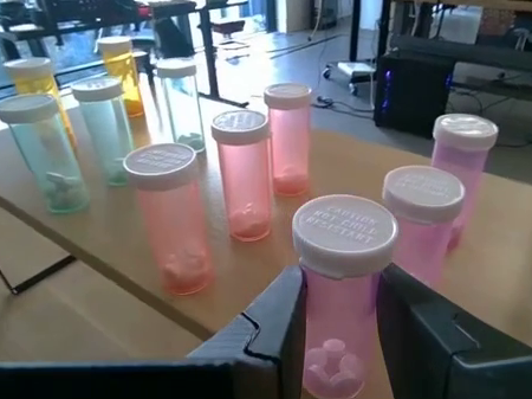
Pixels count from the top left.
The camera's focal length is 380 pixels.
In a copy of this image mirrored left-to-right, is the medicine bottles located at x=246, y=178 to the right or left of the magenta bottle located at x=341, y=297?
right

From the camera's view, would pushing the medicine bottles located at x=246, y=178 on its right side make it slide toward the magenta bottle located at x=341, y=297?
no

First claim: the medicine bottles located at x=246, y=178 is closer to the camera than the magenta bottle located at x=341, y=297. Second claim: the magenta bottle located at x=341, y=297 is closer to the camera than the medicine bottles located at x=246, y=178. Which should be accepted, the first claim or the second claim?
the second claim

